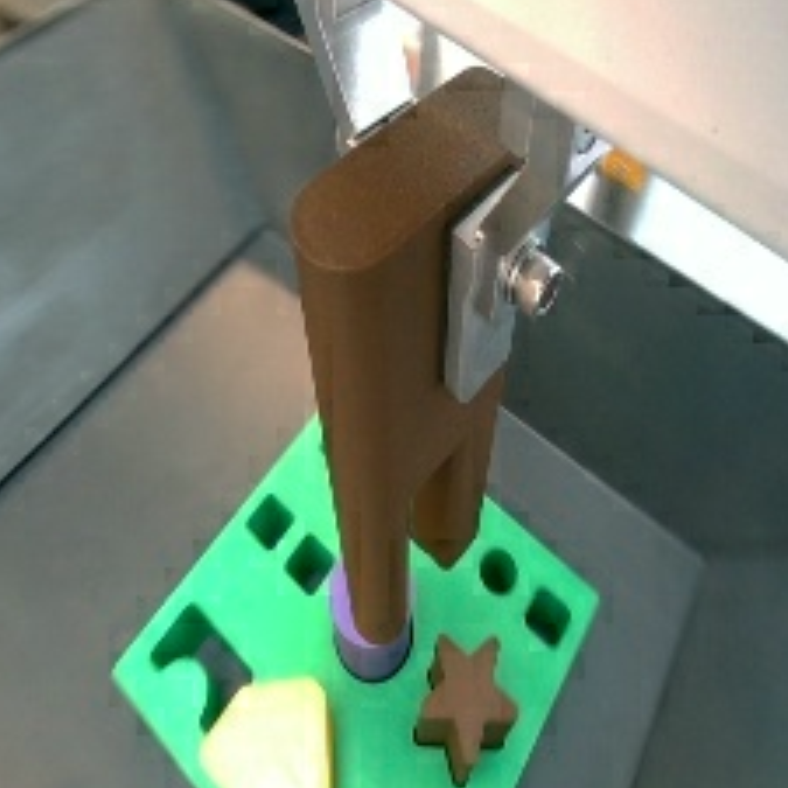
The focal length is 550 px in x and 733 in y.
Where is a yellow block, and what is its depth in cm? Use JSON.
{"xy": [267, 751], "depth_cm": 28.0}
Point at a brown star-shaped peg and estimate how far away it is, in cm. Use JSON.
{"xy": [464, 712], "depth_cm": 29.1}
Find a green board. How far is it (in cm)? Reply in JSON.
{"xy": [260, 586], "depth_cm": 37.0}
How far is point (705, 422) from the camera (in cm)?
39.8
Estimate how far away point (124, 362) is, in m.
0.50
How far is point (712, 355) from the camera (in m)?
0.38
